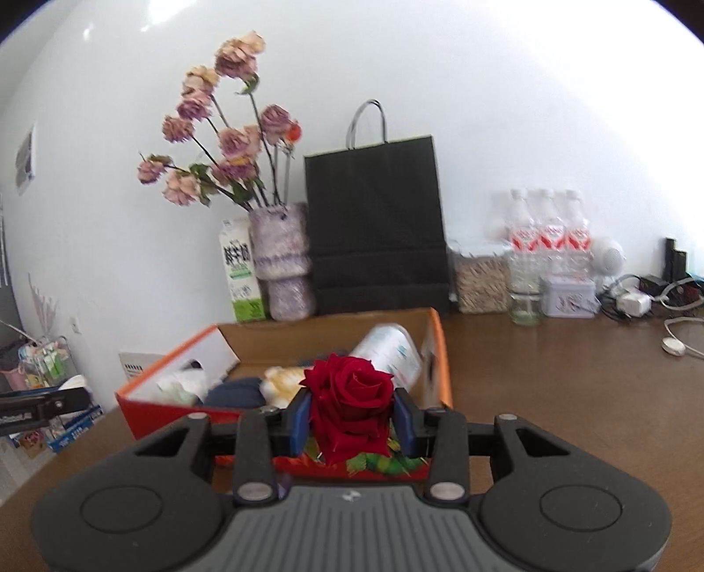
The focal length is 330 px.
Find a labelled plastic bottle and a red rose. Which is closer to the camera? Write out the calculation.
Labelled plastic bottle: pixel (551, 227), depth: about 54.0 cm
Red rose: pixel (350, 406), depth: about 12.0 cm
Depths: 12.0 < 54.0
Answer: red rose
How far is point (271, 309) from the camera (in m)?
0.71
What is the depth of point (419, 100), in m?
0.56
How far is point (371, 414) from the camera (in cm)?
12.2
